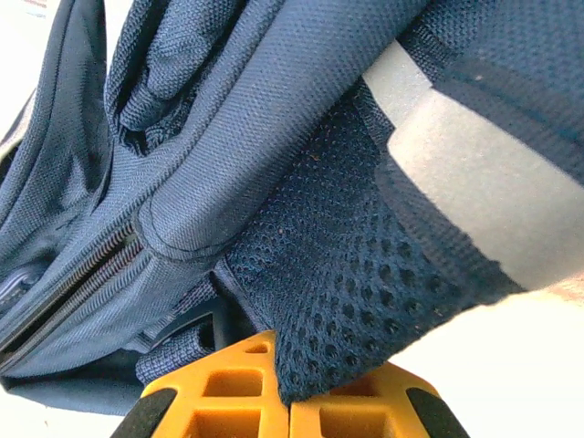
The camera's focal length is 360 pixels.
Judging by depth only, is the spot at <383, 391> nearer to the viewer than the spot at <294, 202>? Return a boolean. true
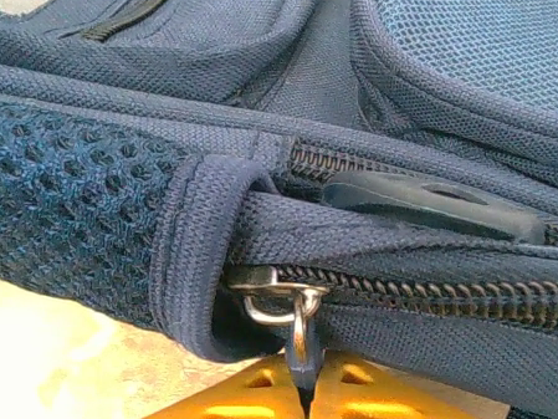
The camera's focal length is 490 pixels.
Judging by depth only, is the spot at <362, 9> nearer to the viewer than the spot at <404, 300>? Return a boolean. false
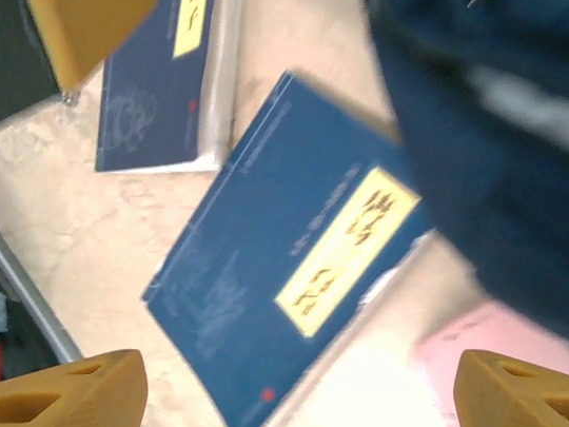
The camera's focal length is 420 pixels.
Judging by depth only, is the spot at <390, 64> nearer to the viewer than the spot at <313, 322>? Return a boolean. true
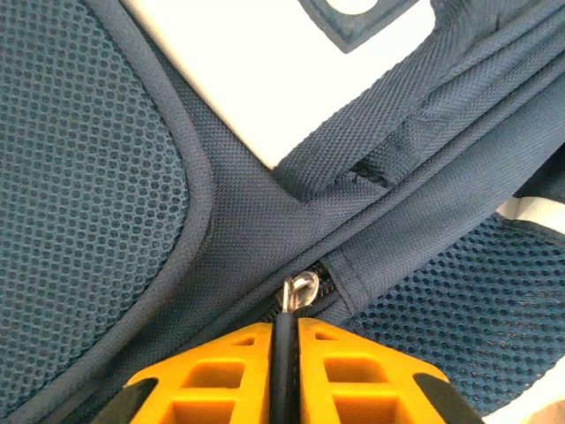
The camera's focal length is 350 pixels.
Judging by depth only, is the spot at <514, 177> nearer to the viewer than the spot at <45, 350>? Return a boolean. false
